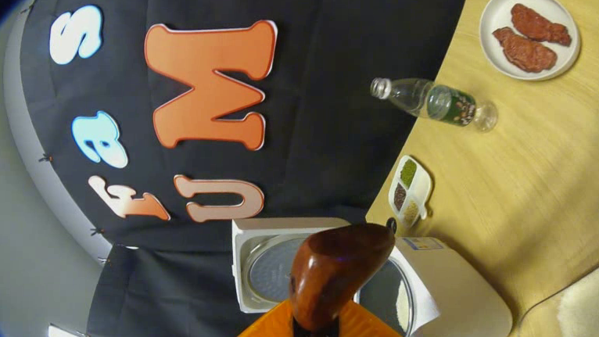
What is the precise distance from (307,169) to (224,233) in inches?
19.34

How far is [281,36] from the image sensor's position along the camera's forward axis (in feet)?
1.511

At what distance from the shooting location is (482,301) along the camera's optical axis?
0.670 ft

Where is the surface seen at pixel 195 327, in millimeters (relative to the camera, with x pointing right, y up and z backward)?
(-508, -839, -888)

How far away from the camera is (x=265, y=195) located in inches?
32.18

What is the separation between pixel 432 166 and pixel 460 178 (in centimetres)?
11.2

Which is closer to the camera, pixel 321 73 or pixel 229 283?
pixel 321 73

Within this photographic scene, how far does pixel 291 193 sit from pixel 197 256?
0.600 metres

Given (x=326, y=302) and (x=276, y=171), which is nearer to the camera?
(x=326, y=302)

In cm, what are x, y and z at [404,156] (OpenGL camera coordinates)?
(28.8, 3.9, -64.8)

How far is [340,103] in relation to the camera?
58.2cm

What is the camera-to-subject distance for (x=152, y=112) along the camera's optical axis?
1.860ft

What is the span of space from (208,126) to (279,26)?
333mm

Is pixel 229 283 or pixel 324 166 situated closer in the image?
pixel 324 166

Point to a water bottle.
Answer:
[435,102]

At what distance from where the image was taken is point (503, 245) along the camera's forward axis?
0.283 m

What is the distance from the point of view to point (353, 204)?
2.823 feet

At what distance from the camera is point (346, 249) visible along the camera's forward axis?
7.7 centimetres
